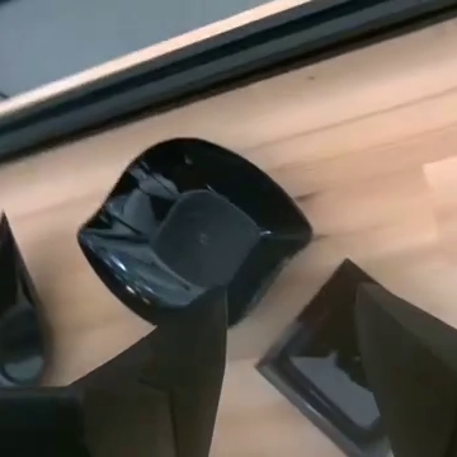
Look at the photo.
narrower than 0.2 m, the wavy-rimmed black dish @ (198, 227)?
=> Yes
Estimate the camera's range to the wavy-rimmed black dish @ (198, 227).
=> 0.200 m
